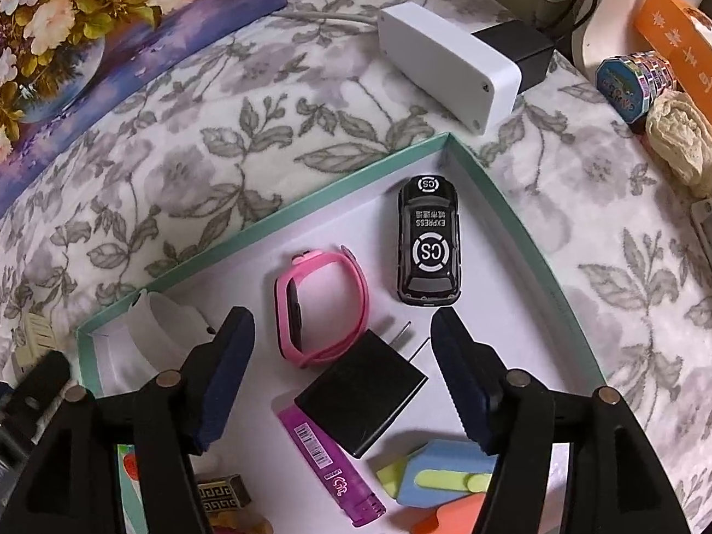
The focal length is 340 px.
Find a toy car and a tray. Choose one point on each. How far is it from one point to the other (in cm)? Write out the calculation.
Toy car: pixel (429, 239), depth: about 15.6 cm
Tray: pixel (517, 217), depth: about 15.0 cm
Offset in the image plane: about 4.6 cm
Depth offset = 15.6 - 15.0 = 0.6 cm
Total distance = sqrt(offset in the image plane^2 + depth offset^2) = sqrt(4.6^2 + 0.6^2) = 4.6 cm
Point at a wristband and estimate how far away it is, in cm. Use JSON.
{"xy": [323, 307], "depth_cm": 18.3}
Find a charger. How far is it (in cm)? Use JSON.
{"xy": [364, 392], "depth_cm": 13.6}
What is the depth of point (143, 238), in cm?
23.3
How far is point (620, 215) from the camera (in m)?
0.162
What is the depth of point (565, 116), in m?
0.196
